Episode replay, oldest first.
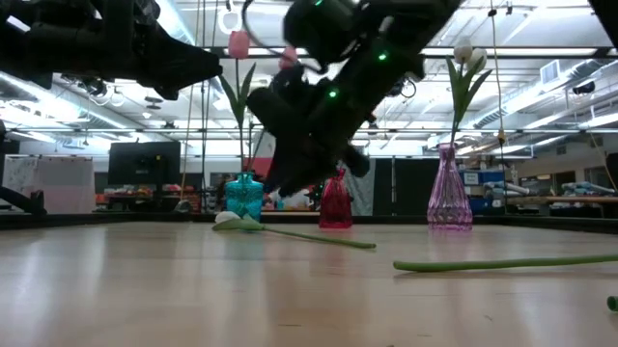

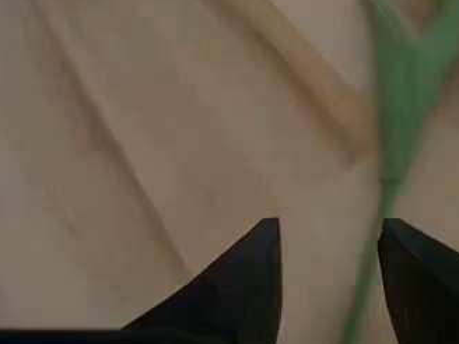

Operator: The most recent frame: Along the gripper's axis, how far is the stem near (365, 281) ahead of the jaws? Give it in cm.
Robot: 3.5 centimetres from the fingertips.
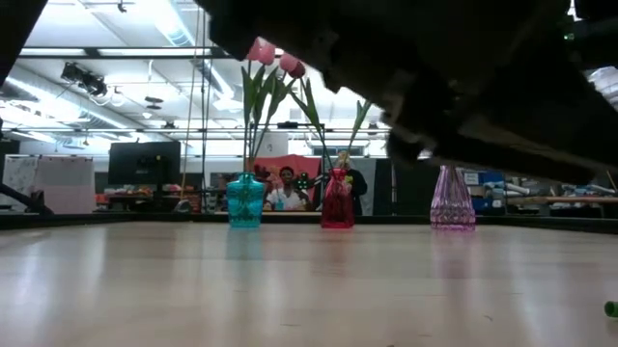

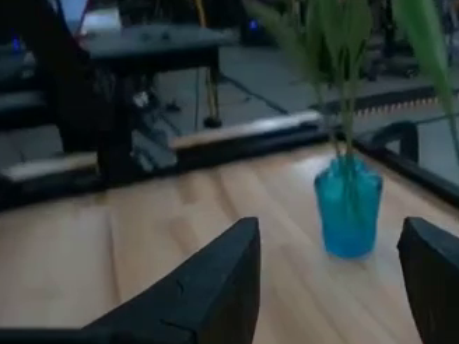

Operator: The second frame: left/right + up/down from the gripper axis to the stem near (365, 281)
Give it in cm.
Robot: The offset is 1.5 centimetres right and 3.8 centimetres down.
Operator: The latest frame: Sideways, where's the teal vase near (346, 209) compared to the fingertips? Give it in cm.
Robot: It comes to 4.3 centimetres right.
